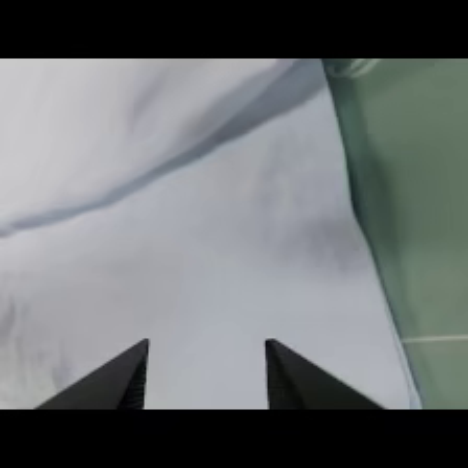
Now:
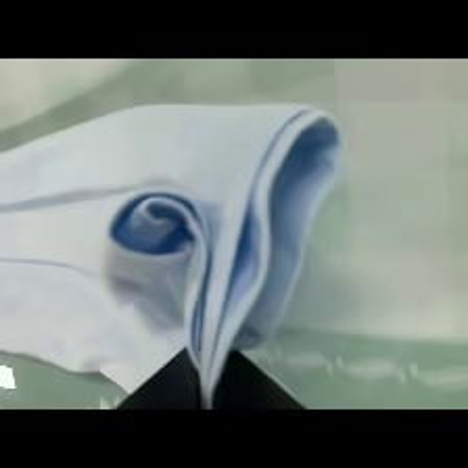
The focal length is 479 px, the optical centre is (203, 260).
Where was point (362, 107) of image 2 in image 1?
out of view
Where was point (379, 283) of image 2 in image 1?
out of view
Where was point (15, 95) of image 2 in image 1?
out of view
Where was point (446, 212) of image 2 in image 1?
out of view
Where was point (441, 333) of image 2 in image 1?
out of view
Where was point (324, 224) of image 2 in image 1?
out of view
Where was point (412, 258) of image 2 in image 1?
out of view
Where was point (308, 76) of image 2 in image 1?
out of view
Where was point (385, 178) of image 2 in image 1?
out of view
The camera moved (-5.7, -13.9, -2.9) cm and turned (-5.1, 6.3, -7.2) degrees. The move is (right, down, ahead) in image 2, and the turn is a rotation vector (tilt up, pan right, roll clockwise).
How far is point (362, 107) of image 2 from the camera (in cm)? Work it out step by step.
In image 1: out of view, so can't triangulate
Depth ≈ 18.6 cm
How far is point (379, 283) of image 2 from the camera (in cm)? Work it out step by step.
In image 1: out of view, so can't triangulate
Depth ≈ 21.2 cm
